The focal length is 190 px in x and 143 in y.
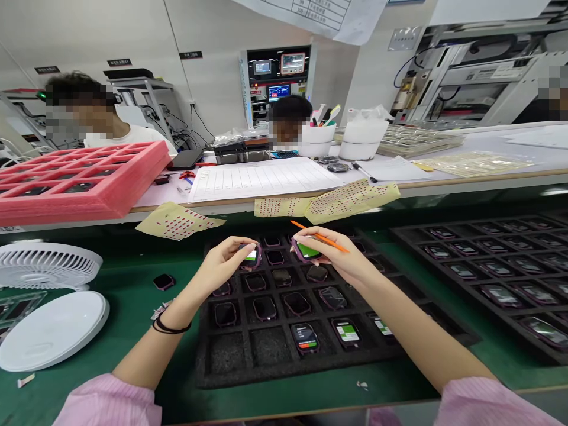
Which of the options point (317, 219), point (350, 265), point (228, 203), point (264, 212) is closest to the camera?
point (350, 265)

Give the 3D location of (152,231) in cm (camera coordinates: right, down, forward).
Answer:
(-28.8, 5.3, 37.0)

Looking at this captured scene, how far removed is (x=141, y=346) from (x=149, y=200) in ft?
0.988

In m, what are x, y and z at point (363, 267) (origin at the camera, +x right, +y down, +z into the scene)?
(0.101, 0.094, 0.268)

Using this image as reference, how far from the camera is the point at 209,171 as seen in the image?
45.5cm

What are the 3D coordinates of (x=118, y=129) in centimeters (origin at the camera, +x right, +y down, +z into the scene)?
(-82.6, -55.9, 81.4)

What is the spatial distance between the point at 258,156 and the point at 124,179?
14.60 inches

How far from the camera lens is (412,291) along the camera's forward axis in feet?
1.385

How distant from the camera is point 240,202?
0.355 metres

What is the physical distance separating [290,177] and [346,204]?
140mm

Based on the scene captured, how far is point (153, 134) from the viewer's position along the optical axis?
883 millimetres

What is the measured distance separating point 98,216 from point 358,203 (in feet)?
1.606

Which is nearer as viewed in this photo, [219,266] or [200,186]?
[219,266]

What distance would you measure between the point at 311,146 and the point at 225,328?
582mm

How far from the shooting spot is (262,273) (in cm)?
42.8

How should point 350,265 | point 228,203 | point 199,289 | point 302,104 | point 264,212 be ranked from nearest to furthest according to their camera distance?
point 199,289
point 350,265
point 228,203
point 264,212
point 302,104

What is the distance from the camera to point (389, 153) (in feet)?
1.891

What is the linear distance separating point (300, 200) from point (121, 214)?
1.088ft

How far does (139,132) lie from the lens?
85.8 centimetres

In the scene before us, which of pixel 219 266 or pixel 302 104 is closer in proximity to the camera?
pixel 219 266

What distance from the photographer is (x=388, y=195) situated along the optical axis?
0.425 meters

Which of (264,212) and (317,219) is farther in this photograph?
(317,219)

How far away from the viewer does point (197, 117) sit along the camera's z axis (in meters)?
2.626
